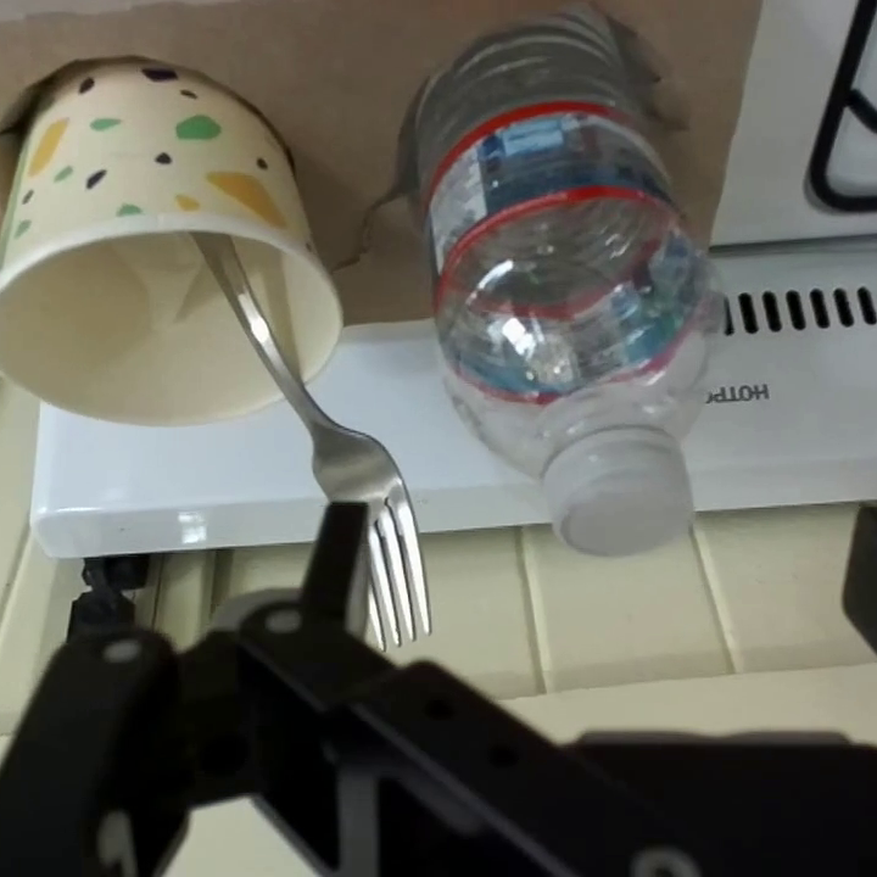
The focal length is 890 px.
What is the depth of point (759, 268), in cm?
41.8
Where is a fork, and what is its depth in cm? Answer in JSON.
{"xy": [357, 473], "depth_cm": 25.8}
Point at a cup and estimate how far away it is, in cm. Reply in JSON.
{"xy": [151, 166], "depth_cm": 20.6}
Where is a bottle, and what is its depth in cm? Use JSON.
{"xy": [579, 294], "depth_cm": 18.0}
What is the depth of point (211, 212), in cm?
20.1
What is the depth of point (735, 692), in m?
0.357
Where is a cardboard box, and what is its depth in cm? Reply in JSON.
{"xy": [324, 59], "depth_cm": 22.6}
